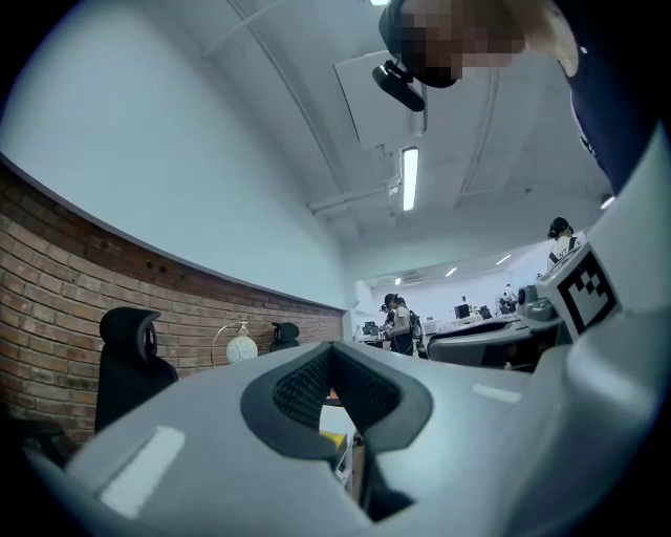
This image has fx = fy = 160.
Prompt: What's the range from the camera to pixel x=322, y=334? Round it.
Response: 90 inches.

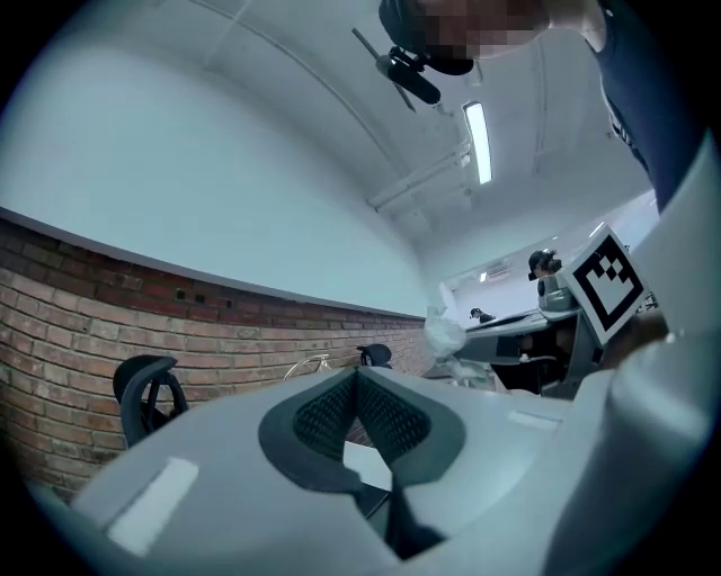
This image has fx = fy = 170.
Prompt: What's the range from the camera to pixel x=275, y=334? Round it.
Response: 29 inches.

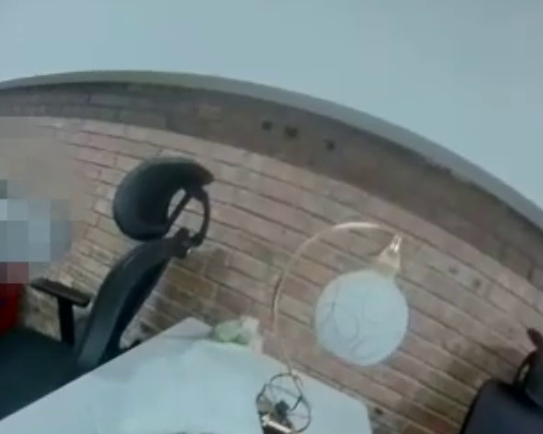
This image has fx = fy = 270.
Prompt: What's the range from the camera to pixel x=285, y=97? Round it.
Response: 29 inches.

